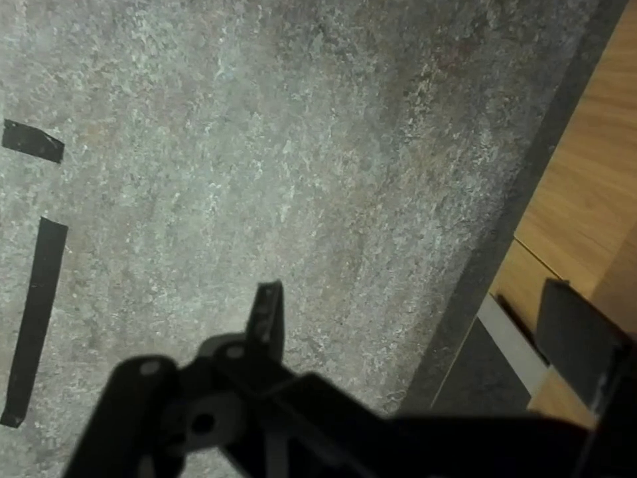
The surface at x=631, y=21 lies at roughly 67.0 cm from the camera.
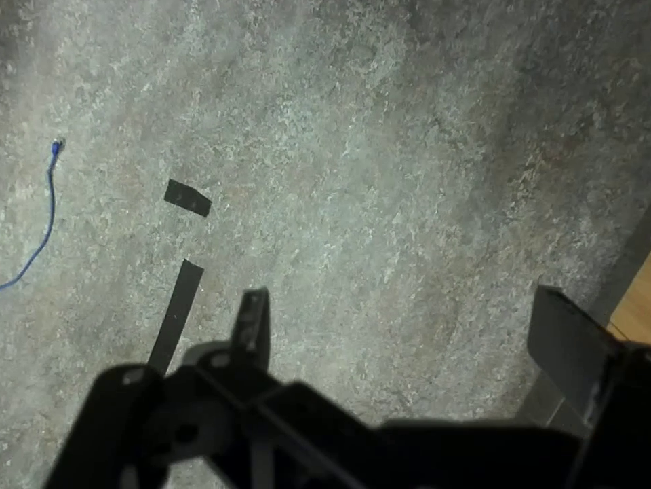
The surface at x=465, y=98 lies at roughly 92.9 cm from the camera.
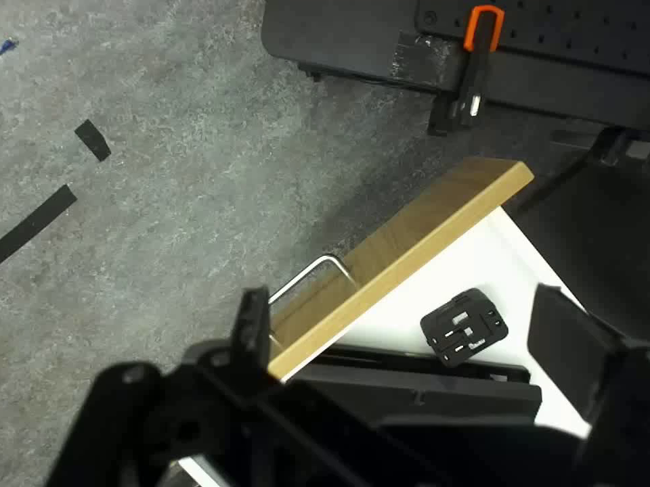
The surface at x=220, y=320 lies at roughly 132.9 cm from the camera.
